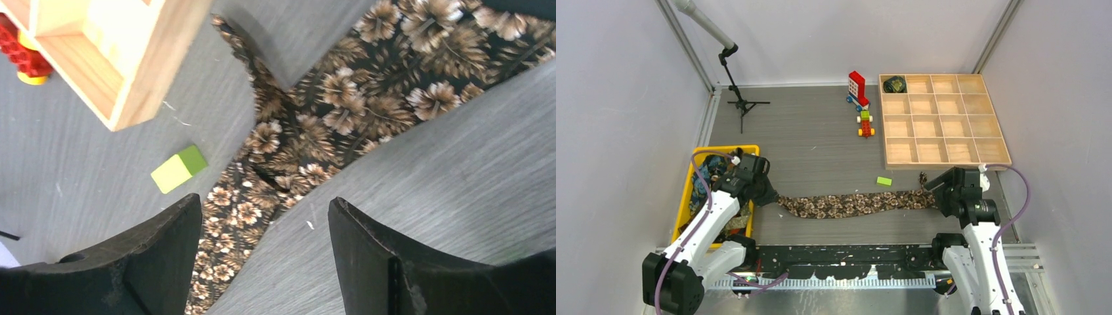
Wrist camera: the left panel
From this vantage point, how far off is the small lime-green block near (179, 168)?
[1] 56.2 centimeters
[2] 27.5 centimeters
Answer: [2]
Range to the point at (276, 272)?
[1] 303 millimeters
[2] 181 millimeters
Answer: [1]
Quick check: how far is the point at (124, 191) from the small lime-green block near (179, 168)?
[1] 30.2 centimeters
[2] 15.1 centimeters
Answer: [2]
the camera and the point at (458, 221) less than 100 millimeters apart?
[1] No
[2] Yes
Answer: [1]
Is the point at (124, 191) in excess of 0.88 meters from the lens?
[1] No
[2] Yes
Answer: [1]
